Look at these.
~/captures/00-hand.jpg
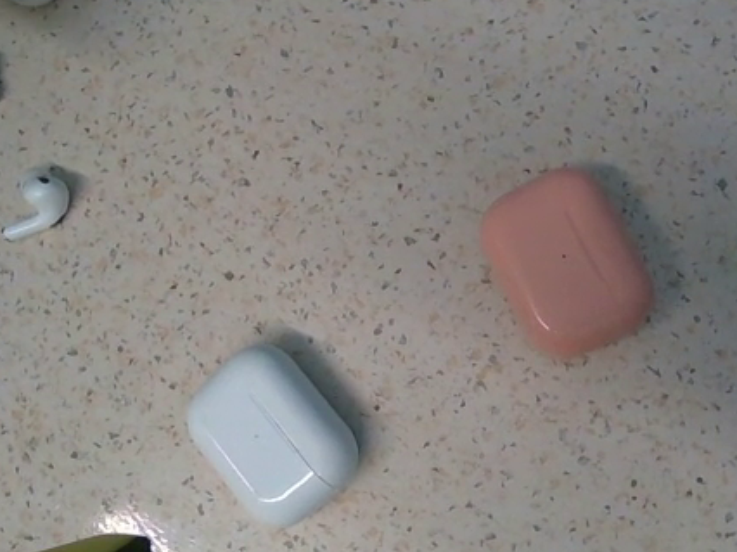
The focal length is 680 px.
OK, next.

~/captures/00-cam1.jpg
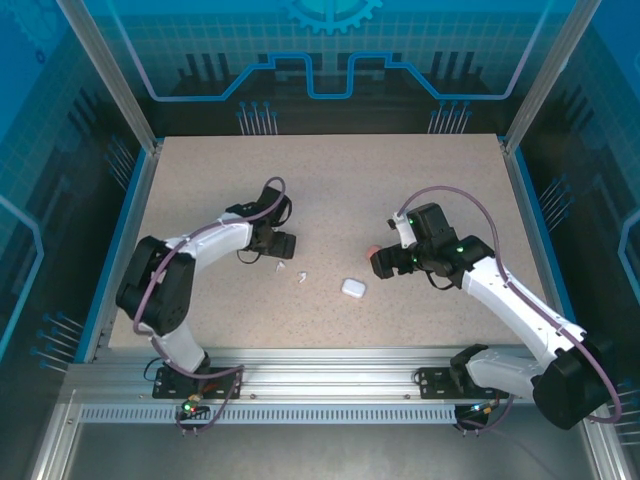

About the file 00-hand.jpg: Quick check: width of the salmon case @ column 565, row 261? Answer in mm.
About 43mm
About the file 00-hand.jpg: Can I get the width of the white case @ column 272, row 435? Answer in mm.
About 57mm
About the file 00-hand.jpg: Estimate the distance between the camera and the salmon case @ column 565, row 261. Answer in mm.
About 216mm
